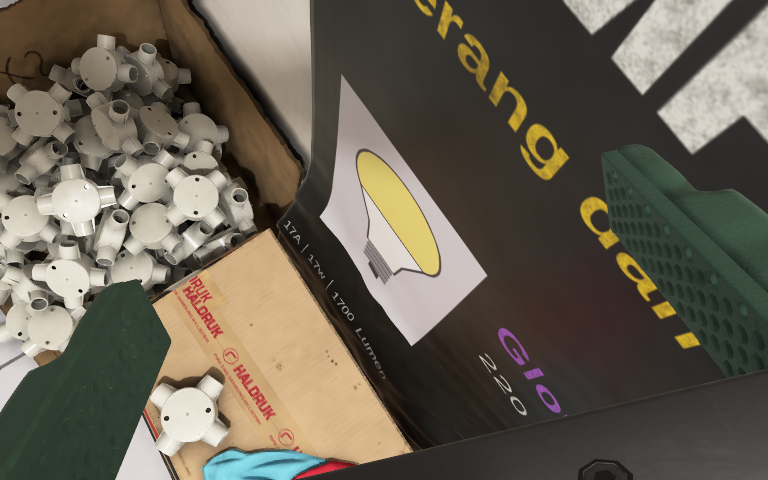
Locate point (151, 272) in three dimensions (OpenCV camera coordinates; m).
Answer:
(-0.351, 0.049, 0.965)

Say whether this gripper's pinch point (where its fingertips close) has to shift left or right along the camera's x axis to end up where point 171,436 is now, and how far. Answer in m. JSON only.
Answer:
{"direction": "left", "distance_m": 0.255}

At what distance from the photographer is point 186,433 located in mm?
778

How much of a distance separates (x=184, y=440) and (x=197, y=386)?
0.067 meters

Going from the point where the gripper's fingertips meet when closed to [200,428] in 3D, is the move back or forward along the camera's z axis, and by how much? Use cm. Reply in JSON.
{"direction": "forward", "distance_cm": 62.8}

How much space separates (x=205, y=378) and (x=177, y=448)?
0.292 ft

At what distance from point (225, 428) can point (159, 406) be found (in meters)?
0.088

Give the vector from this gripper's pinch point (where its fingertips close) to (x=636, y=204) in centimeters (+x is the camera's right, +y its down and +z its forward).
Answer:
(5.2, -1.0, -2.7)

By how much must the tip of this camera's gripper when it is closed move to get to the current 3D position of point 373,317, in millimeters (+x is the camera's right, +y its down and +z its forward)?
(-12, 102, 711)

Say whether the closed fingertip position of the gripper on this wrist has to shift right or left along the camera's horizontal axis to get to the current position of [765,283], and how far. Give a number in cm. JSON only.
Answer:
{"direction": "right", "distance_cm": 5.7}

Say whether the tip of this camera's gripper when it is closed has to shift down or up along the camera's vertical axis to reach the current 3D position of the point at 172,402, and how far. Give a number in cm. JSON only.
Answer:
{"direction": "down", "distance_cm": 19.7}

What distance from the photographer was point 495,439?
64 mm

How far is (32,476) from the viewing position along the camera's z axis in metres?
0.102

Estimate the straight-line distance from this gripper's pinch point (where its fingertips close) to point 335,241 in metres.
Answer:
0.721

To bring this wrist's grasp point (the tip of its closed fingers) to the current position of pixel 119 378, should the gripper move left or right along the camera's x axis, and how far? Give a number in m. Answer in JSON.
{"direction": "left", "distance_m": 0.053}

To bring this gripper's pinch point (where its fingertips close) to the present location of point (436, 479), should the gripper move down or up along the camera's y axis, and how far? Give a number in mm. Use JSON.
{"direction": "down", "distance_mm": 20}

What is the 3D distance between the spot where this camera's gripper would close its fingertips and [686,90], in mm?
152

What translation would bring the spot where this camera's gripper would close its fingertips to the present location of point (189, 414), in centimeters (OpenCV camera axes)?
(-23.6, 21.1, 63.2)

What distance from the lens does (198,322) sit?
85.0 cm

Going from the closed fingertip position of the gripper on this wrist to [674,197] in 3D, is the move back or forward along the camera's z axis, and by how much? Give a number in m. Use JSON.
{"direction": "back", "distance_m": 0.036}
